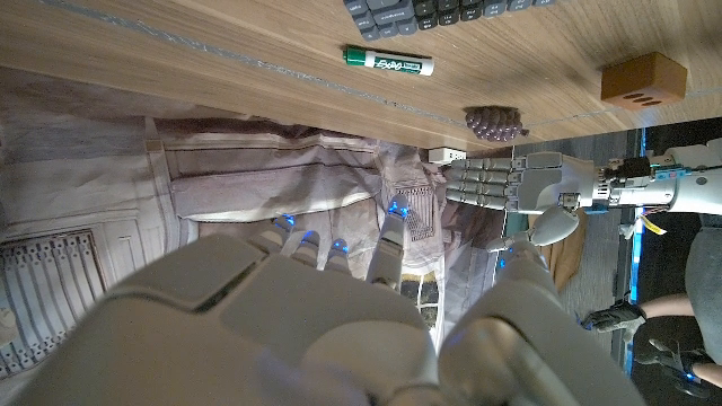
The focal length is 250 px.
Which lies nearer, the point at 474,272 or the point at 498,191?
the point at 498,191

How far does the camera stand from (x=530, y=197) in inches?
15.04

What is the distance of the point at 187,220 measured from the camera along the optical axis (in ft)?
1.678

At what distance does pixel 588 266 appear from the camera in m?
1.612

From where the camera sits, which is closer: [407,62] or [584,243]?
[407,62]

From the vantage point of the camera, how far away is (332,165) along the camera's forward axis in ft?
2.416

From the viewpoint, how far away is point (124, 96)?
45.9 cm

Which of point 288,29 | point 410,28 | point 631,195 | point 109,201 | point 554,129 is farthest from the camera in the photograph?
point 554,129

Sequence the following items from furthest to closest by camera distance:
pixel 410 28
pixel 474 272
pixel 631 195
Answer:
pixel 474 272, pixel 631 195, pixel 410 28

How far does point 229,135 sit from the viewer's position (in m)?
0.549

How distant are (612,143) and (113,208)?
2143mm

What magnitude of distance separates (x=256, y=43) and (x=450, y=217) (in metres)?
0.952

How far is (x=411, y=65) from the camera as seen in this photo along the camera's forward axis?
1.080ft

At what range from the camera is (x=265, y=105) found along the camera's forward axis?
0.527 m

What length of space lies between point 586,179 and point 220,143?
2.122 ft

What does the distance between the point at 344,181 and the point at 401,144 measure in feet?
0.916

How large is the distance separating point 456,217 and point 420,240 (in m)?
0.281

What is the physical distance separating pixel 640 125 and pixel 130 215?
110.1 cm

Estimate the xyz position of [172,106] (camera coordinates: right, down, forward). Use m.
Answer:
(-0.381, -0.192, 0.498)

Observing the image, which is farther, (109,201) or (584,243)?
(584,243)

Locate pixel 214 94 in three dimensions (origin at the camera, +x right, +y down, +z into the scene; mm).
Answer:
(-280, -203, 470)

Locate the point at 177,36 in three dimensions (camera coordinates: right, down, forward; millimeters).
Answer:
(-223, -193, 301)

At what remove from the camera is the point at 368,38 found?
10.13 inches
